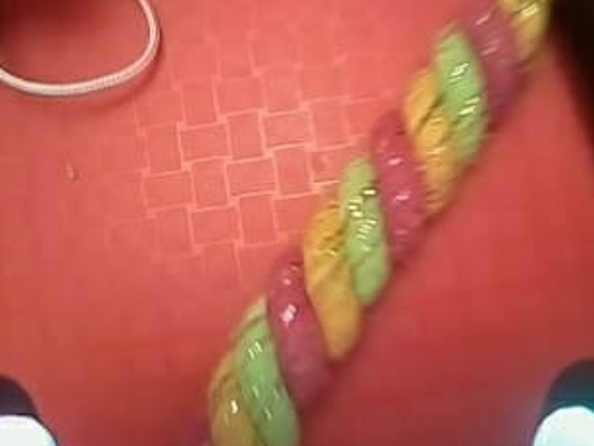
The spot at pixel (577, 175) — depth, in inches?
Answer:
Roughly 4.8 in.
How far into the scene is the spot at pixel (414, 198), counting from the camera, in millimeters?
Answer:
I'd estimate 108 mm.
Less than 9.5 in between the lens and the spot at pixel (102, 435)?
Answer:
Yes
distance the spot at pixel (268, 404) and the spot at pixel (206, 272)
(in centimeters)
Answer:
About 2.9 cm, straight-line.
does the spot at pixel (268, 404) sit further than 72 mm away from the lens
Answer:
Yes
